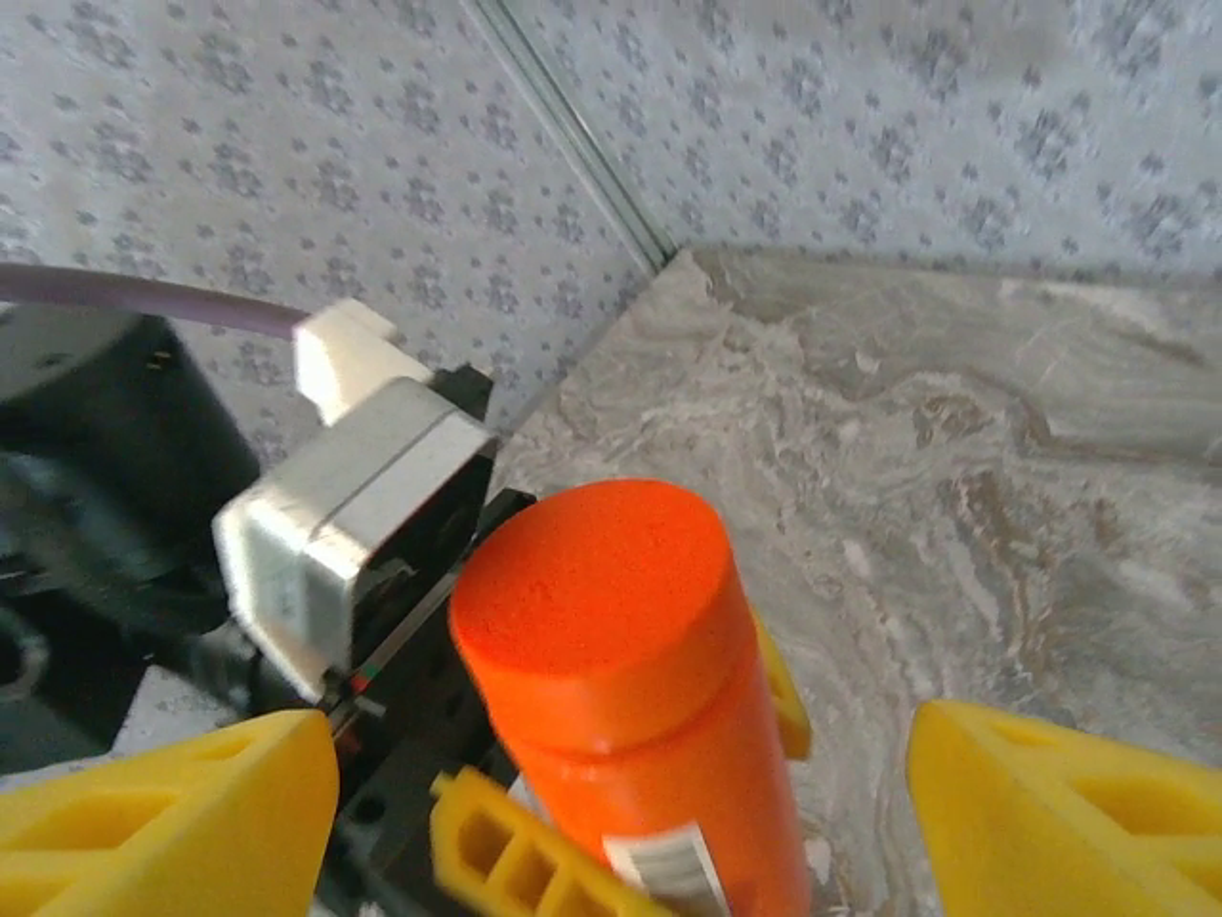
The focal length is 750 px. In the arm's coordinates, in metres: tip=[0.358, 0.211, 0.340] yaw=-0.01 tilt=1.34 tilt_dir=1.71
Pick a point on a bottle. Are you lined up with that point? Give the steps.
Bottle: pixel (621, 652)
Going straight down, the gripper lands: below the picture
Error right in the picture ≈ -0.002 m
Error up in the picture ≈ 0.017 m
Picture right, in the arm's axes = (cos(yaw), sin(yaw)) = (cos(-0.01), sin(-0.01)) = (1.000, -0.010)
Picture up, in the arm's axes = (-sin(yaw), cos(yaw)) = (0.010, 1.000)
Move = error right · picture right + error up · picture up = -0.002 · (1.000, -0.010) + 0.017 · (0.010, 1.000) = (-0.002, 0.017) m
Goal = tip + move = (0.358, 0.211) + (-0.002, 0.017) = (0.356, 0.228) m
Distance to move = √((-0.002)² + 0.017²) = 0.017 m
Lined up (within 0.02 m)? 0.017 < 0.02, so yes
